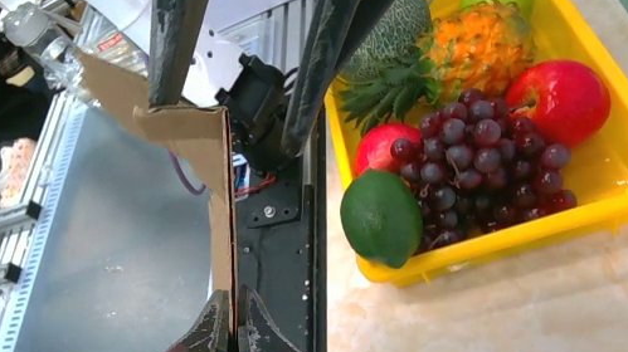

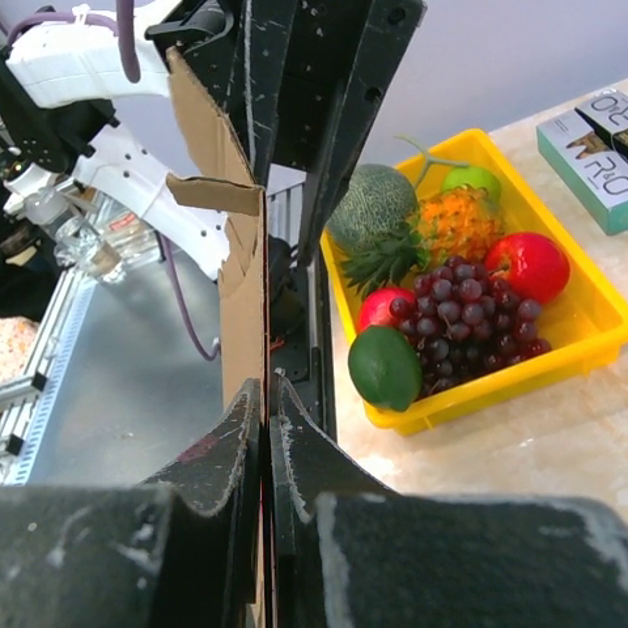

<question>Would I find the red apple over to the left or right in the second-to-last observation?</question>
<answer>Right.</answer>
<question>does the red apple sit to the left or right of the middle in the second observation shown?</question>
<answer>Right.</answer>
